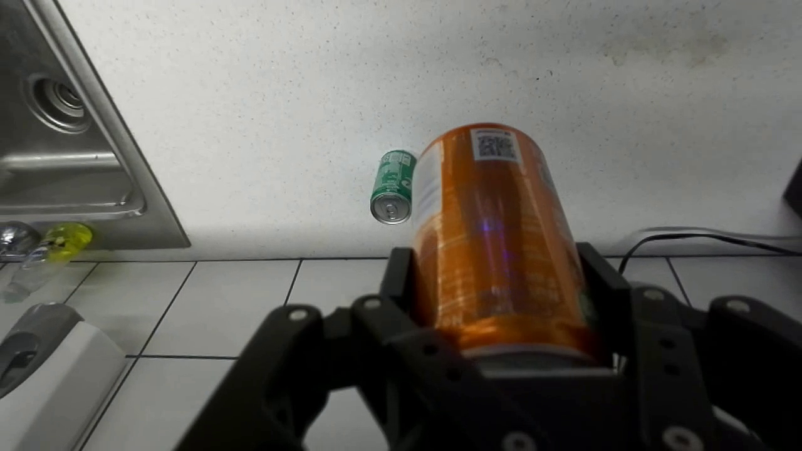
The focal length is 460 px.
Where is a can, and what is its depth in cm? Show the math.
Position in the image: (492, 219)
Opposite edges: (414, 249), (571, 236)
Apparent span = √((571 - 414)² + (249 - 236)²) = 158 px
Real span ≈ 5.2 cm
Depth = focal length × real span / apparent span = 460 × 5.2 / 158 = 15.1 cm
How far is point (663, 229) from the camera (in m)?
0.70
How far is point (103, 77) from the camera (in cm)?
61.7
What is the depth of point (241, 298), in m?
0.76
